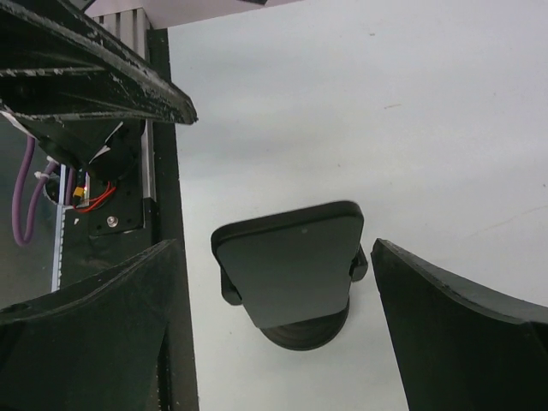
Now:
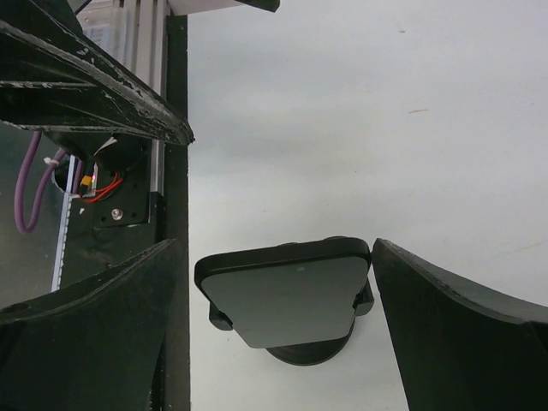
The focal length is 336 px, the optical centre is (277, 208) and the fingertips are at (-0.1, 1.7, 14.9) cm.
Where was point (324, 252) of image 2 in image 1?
[325, 213]
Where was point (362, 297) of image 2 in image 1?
[357, 261]
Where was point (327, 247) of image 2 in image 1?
[327, 209]
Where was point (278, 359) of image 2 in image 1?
[279, 346]
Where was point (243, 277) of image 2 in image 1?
[253, 245]
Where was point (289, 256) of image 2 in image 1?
[293, 219]
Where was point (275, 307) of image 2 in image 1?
[279, 277]
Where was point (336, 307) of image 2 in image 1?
[335, 274]
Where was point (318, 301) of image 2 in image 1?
[318, 269]
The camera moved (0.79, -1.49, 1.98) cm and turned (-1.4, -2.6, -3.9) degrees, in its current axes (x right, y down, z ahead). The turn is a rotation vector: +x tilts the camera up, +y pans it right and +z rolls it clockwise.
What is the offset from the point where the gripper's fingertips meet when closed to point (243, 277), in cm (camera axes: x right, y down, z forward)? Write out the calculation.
Same point in image 1: (253, 245)
Lens distortion: small
Without the rotation = (253, 245) rotated by (1.4, 2.6, 3.9) degrees = (266, 235)
Disparity in y = 235 - 277 = -42 px
Pixels from centre = 235 - 208 = 27 px
Depth = (focal length * move down - pixels from centre * move ahead) / disparity = (336 * (-1.49) - 27 * 1.98) / (-42) = (-500.64 - 53.46) / (-42) = -554.1 / (-42) = 13.2 cm
Right of the camera = (x - centre x) * depth / focal length = (243 - 277) * 13.2 / 336 = -1.3 cm
Down from the camera = (y - centre y) * depth / focal length = (277 - 208) * 13.2 / 336 = 2.7 cm
From the fingertips = (right, down, depth) - fingertips = (-1.3, 2.7, 13.2) - (-0.1, 1.7, 14.9) = (-1.2, 1.0, -1.7) cm
Is that point where the fingertips would close? yes
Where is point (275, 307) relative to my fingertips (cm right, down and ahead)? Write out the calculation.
Same point in image 1: (279, 277)
Lens distortion: small
Without the rotation = (279, 277) rotated by (1.4, 2.6, 3.9) degrees = (290, 269)
Disparity in y = 269 - 307 = -38 px
Pixels from centre = 269 - 208 = 61 px
Depth = (focal length * move down - pixels from centre * move ahead) / disparity = (336 * (-1.49) - 61 * 1.98) / (-38) = (-500.64 - 120.78) / (-38) = -621.42 / (-38) = 16.4 cm
Right of the camera = (x - centre x) * depth / focal length = (275 - 277) * 16.4 / 336 = -0.1 cm
Down from the camera = (y - centre y) * depth / focal length = (307 - 208) * 16.4 / 336 = 4.8 cm
From the fingertips = (right, down, depth) - fingertips = (-0.1, 4.8, 16.4) - (-0.1, 1.7, 14.9) = (0.0, 3.1, 1.5) cm
Is that point where the fingertips would close? no
